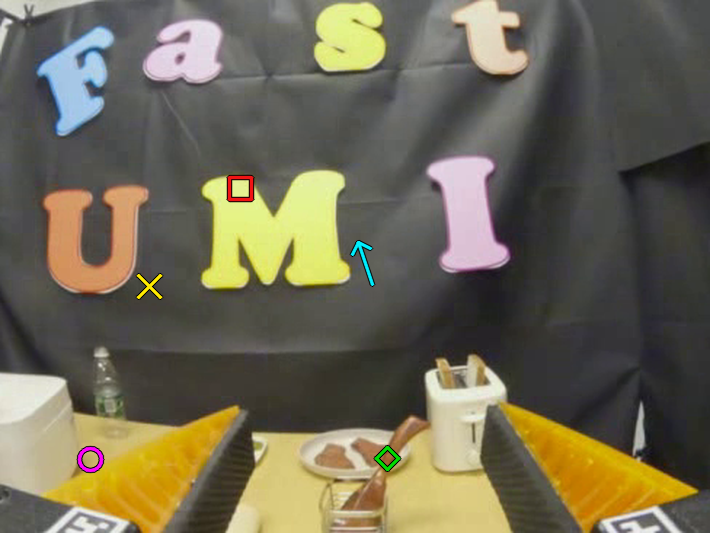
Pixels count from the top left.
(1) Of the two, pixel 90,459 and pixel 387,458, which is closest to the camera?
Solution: pixel 387,458
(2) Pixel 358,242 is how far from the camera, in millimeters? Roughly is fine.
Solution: 1121
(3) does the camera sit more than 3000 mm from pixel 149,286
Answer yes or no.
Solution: no
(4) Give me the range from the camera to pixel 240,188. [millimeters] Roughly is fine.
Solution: 1135
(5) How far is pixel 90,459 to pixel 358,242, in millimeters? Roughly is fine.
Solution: 820
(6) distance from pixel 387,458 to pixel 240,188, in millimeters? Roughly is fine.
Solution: 836
